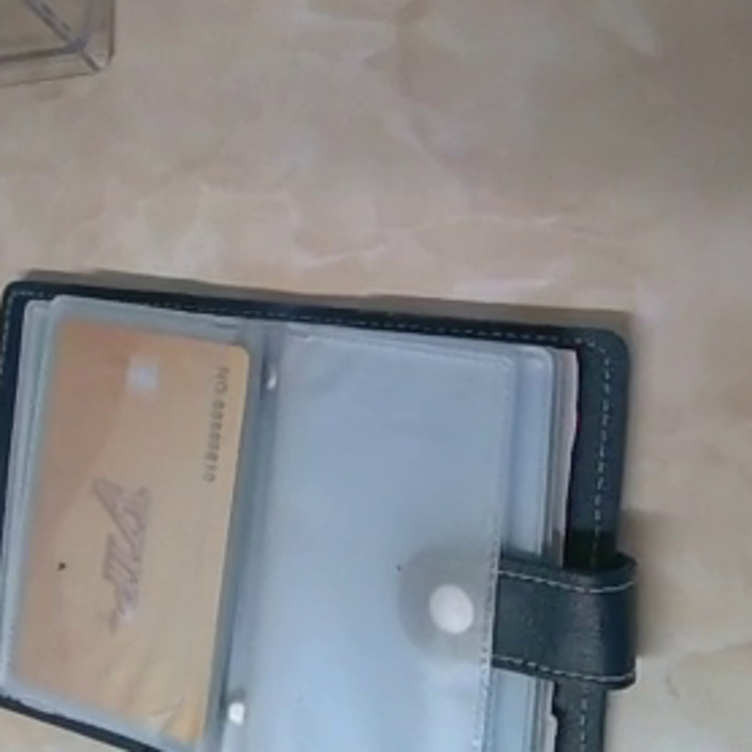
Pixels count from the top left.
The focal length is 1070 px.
**Question:** Which vertical rule-of-thirds line is the tan card at (136, 455) farther from: left or right?
**Answer:** Right

**Question:** If a spotlight crossed the photo starting at the left edge, would it light the tan card at (136, 455) after or before lighting the centre?
**Answer:** Before

